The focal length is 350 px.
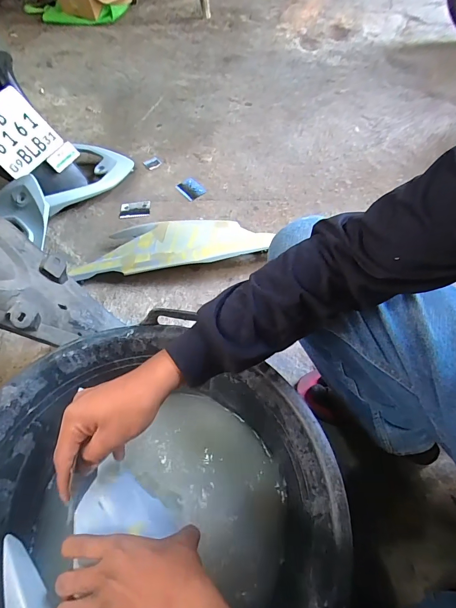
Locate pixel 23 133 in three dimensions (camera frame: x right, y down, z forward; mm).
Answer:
(-535, -445, 914)

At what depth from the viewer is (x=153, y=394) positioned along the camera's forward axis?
1.083ft

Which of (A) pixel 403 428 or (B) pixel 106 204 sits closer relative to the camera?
(A) pixel 403 428

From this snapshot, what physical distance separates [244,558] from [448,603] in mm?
272

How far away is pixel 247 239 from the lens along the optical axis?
834 millimetres

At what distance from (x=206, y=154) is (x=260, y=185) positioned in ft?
0.758

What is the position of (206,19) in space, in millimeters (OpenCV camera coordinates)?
(-100, -1323, 1624)

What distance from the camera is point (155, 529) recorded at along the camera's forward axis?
0.368 m

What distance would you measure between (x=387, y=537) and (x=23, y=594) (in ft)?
1.772

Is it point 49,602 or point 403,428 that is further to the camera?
point 403,428

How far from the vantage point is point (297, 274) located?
0.354 meters

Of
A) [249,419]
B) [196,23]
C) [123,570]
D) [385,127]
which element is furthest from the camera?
[196,23]

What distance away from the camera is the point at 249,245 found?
0.832 metres

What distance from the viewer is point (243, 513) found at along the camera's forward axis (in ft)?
1.609

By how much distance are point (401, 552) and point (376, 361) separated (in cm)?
36.9

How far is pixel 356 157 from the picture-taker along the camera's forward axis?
1.095 m

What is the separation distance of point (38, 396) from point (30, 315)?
0.536 ft

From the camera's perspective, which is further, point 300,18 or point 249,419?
point 300,18

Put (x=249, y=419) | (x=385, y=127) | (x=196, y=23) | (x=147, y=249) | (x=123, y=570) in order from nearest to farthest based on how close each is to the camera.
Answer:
(x=123, y=570)
(x=249, y=419)
(x=147, y=249)
(x=385, y=127)
(x=196, y=23)

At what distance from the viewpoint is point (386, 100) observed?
49.72 inches

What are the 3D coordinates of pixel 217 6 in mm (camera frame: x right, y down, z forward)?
(-54, -1536, 1801)

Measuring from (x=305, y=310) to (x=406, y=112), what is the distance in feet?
4.014

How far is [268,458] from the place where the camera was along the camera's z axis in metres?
0.526
